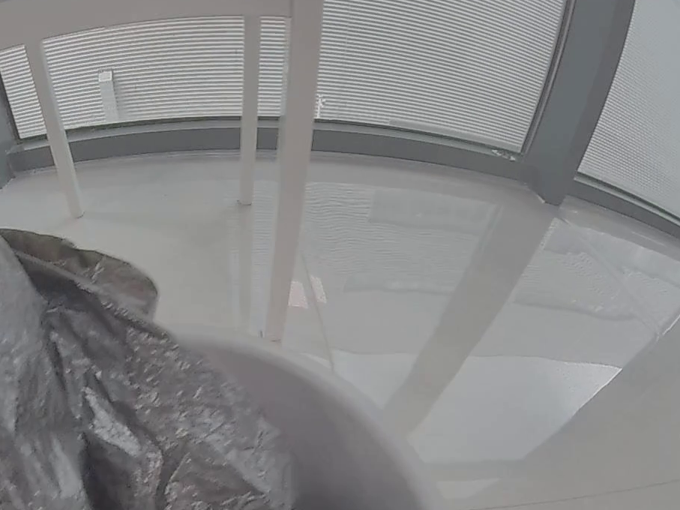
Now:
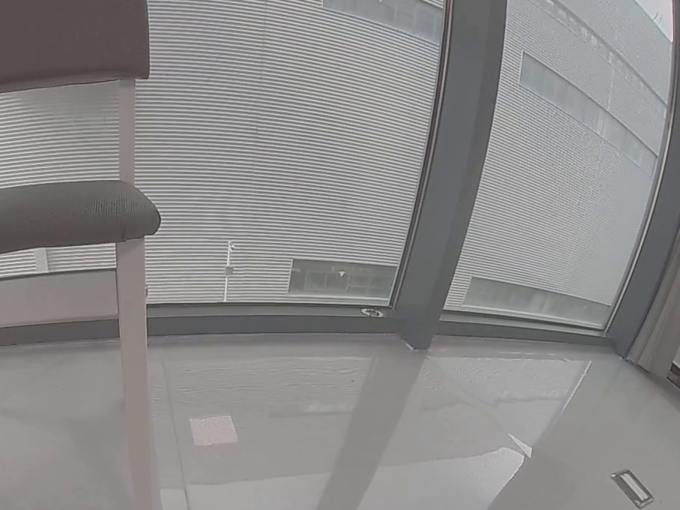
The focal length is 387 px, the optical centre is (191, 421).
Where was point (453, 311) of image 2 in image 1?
[587, 175]
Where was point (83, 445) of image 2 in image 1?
[193, 244]
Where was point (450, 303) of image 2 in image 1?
[585, 166]
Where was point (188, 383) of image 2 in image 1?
[305, 195]
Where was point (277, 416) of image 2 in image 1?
[404, 236]
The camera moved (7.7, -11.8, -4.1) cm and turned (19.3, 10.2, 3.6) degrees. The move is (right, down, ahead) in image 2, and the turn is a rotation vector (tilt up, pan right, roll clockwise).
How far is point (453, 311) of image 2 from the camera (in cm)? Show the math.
Same point in image 1: (587, 175)
Lens distortion: too large to triangulate
Depth by eye ≈ 119.6 cm
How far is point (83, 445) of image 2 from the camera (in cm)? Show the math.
Same point in image 1: (193, 244)
Lens distortion: too large to triangulate
Depth by eye ≈ 71.5 cm
